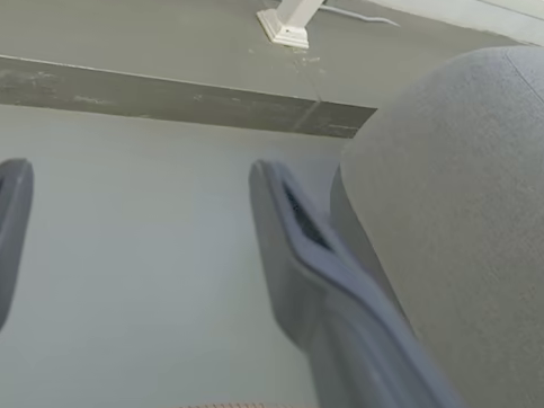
Let me know the depth of the point at column 203, row 140. Give it in cm.

Looking through the camera, the point at column 203, row 140 is about 73 cm away.

What is the distance between the camera and the point at column 526, row 392 in cm?

Relative to the camera, the point at column 526, row 392 sits at a depth of 50 cm.

What's the camera depth reading for the point at column 219, row 289 in cm?

Looking through the camera, the point at column 219, row 289 is about 61 cm away.

